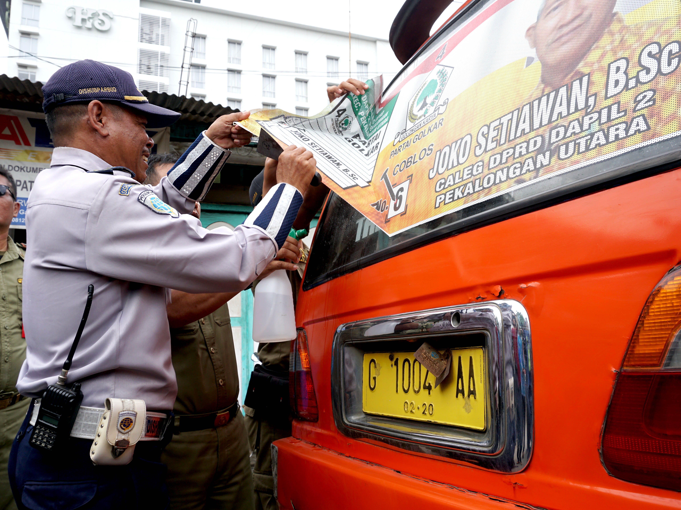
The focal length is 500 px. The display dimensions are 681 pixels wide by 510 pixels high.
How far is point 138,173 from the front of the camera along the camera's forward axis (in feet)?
5.82

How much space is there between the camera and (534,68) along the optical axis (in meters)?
1.07

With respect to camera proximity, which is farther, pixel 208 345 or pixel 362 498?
pixel 208 345

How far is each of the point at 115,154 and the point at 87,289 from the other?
0.50 m

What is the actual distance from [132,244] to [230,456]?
126 cm

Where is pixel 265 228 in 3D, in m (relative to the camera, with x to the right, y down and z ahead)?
(-0.21, -0.07, 1.44)

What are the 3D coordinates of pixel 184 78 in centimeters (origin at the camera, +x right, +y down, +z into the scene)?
(-1188, -1350, 3924)

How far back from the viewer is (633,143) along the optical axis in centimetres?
84

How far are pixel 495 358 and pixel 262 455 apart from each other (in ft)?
7.02

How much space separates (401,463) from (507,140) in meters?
0.84

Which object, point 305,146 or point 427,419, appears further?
point 305,146

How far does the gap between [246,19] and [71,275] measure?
1763 inches

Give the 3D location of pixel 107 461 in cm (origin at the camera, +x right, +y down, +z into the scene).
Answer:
(-58, 51, 127)

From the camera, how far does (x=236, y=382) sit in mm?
2317

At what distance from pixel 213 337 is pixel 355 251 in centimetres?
92

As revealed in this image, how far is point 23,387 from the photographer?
139 centimetres

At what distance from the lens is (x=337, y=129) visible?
178 centimetres

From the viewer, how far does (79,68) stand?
1.62 meters

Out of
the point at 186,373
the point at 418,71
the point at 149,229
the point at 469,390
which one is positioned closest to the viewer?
the point at 469,390

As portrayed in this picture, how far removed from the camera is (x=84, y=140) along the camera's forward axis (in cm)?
159

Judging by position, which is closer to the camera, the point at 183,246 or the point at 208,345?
the point at 183,246

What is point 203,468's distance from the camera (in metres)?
2.09

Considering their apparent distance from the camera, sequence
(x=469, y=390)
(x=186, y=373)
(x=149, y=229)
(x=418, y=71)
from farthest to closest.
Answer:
1. (x=186, y=373)
2. (x=418, y=71)
3. (x=149, y=229)
4. (x=469, y=390)
